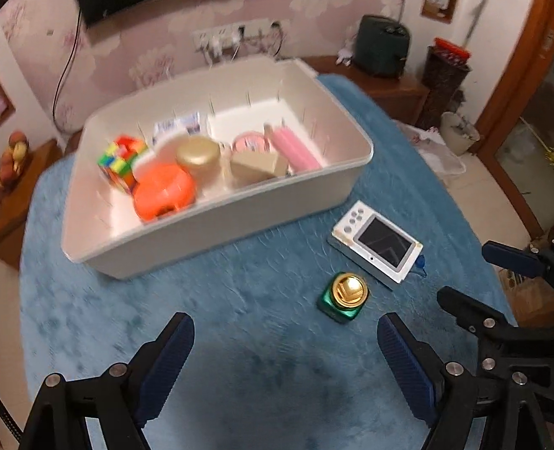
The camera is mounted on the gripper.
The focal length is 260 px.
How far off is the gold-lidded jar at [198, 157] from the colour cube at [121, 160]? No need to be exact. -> Approximately 4 in.
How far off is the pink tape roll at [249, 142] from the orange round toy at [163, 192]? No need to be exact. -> Approximately 5 in.
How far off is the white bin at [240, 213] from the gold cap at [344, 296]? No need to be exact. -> Approximately 5 in.
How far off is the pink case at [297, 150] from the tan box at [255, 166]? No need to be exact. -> Approximately 3 in.
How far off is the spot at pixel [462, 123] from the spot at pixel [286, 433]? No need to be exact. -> Approximately 68 in.
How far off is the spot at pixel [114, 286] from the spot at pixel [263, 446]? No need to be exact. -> Approximately 9 in.
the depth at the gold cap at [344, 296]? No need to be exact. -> Around 8 in.
